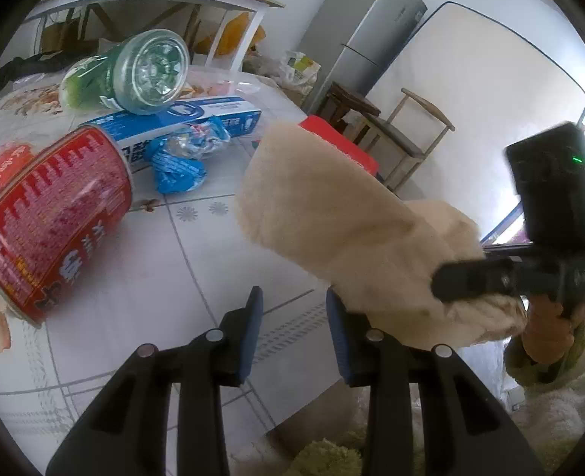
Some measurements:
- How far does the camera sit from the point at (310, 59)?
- ~146.6 centimetres
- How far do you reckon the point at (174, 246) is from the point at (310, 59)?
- ~197.8 centimetres
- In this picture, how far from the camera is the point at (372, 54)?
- ~139.5 centimetres
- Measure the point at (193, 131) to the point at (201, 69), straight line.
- ~38.4 centimetres
